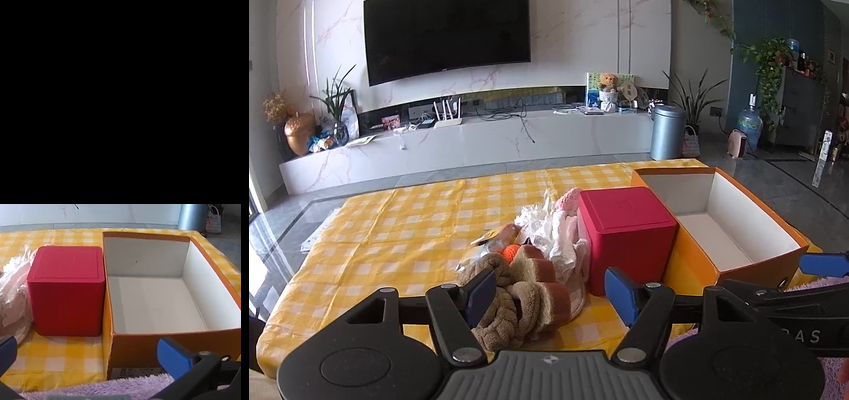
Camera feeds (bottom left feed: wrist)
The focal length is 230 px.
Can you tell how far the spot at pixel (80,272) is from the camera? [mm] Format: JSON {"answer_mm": 340}
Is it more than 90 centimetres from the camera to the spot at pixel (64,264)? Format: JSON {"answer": false}
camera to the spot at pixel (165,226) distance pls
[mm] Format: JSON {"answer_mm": 1937}
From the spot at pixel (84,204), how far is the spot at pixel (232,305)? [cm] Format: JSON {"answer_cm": 165.9}
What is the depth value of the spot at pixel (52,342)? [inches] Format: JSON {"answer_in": 14.6}
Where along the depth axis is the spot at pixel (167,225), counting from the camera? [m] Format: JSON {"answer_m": 1.957}
